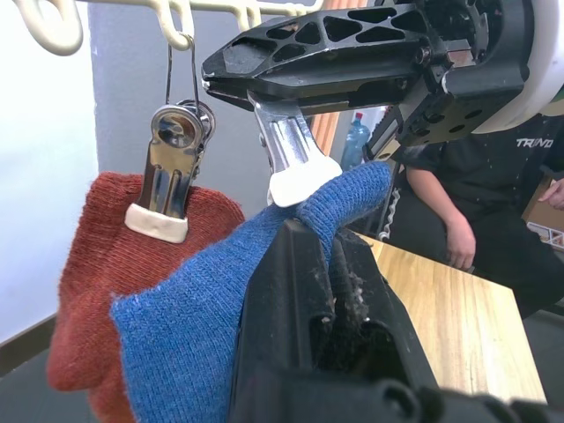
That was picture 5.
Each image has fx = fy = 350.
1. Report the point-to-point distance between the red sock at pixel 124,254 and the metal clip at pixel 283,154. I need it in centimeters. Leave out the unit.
7.8
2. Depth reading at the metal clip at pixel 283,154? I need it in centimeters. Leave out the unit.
10.8
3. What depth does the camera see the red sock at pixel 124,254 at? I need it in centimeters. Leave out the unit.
13.7
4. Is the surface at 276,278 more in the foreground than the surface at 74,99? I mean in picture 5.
Yes.
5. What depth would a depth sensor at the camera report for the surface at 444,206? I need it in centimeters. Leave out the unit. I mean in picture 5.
90.3
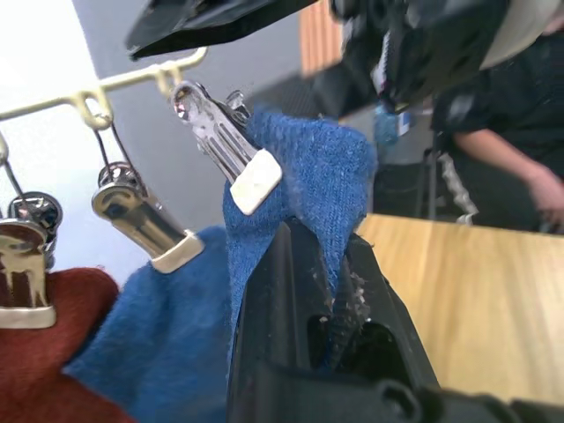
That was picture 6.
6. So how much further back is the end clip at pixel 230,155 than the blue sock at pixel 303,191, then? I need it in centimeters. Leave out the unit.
2.8
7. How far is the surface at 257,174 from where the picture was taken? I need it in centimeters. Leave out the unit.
10.4
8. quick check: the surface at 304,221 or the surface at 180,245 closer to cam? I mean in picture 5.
surface at 304,221
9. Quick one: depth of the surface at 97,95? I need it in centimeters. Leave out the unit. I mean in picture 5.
75.8
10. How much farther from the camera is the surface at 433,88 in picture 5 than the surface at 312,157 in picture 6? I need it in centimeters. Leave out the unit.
2.3
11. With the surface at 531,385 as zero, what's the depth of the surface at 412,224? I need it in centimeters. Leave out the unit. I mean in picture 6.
23.1
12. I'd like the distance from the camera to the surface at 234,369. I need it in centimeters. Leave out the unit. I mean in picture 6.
6.1
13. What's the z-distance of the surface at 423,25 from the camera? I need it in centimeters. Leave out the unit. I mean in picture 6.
10.0
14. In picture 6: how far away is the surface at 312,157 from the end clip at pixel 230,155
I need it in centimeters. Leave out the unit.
3.7
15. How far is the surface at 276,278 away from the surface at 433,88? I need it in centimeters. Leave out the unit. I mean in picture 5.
8.2
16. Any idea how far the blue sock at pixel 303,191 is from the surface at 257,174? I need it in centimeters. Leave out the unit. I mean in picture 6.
2.4
